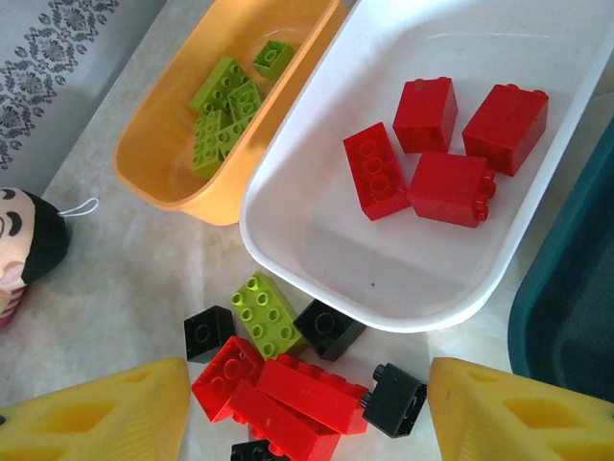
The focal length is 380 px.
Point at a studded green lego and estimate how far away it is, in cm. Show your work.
Pixel: (226, 77)
Endpoints: (203, 113), (238, 65)
Size in the image = sqrt((238 - 203)^2 + (113 - 65)^2) = 59 px
Actual size: about 6.2 cm
Depth = focal length * actual size / size in the image = 380 * 6.2 / 59 = 39.9 cm
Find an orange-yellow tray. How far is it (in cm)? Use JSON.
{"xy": [154, 148], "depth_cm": 38.3}
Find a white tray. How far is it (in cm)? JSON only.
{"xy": [404, 273], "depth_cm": 24.4}
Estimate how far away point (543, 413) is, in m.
0.071
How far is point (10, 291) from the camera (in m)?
0.415
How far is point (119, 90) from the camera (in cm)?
55.6
